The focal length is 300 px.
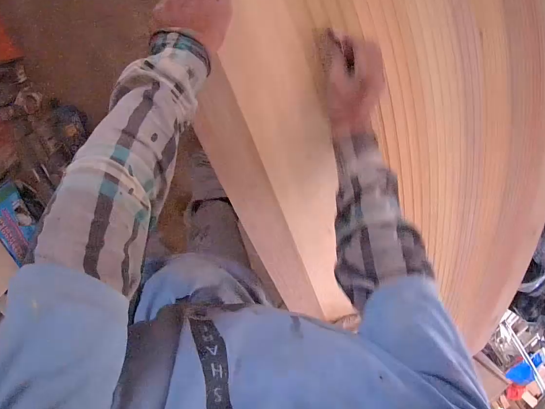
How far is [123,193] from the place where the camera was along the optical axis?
200 mm

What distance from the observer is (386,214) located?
13.88 inches

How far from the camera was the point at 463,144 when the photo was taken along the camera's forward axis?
0.51 meters

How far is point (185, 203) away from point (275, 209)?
430mm

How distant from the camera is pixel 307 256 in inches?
22.23

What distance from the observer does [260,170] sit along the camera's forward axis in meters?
0.44

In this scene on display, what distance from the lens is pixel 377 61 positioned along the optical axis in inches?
13.08

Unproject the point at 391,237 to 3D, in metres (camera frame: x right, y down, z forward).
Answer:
(0.147, 0.043, 0.348)

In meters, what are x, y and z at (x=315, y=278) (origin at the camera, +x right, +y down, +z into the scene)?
(0.090, 0.153, 0.604)

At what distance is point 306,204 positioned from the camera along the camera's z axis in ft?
1.64

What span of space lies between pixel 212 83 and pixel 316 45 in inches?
5.86

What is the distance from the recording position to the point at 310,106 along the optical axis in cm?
40.3

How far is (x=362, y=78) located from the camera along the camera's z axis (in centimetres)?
33.7

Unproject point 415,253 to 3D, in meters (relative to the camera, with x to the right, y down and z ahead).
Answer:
(0.182, 0.066, 0.347)

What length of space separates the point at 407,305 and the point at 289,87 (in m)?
0.31
